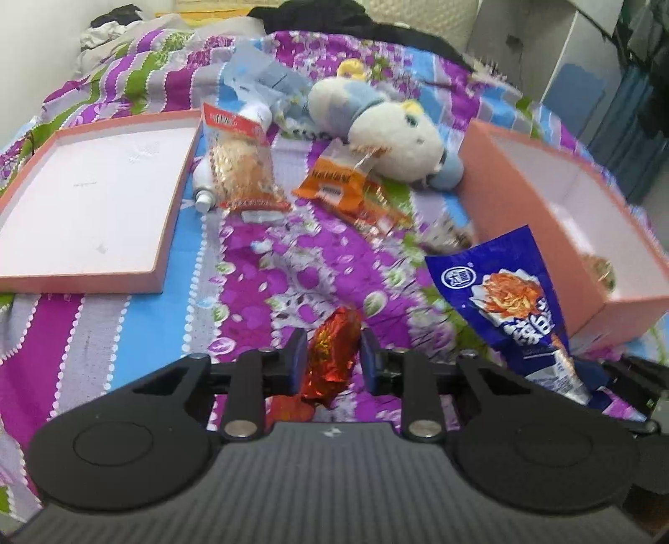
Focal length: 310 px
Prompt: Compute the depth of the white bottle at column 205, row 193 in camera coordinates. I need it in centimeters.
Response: 31.4 centimeters

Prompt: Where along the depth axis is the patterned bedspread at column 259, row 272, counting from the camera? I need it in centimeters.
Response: 29.5 centimeters

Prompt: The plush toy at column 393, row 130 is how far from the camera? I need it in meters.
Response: 0.372 meters

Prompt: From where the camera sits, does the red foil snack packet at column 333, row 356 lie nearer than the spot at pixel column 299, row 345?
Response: No

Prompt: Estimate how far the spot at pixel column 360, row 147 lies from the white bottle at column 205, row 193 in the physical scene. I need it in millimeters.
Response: 192 millimeters

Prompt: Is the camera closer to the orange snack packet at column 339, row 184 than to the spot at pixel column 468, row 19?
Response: Yes

